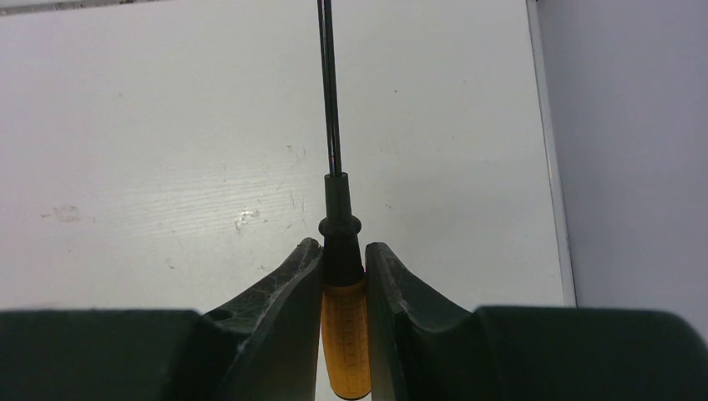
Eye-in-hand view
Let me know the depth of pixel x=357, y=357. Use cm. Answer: 14.6 centimetres
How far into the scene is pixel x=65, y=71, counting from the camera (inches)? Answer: 14.4 inches
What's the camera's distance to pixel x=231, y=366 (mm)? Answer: 48 millimetres
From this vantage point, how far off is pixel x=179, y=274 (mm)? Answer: 371 millimetres
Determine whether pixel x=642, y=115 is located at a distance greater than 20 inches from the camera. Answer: No
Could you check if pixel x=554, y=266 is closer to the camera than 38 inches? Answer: Yes
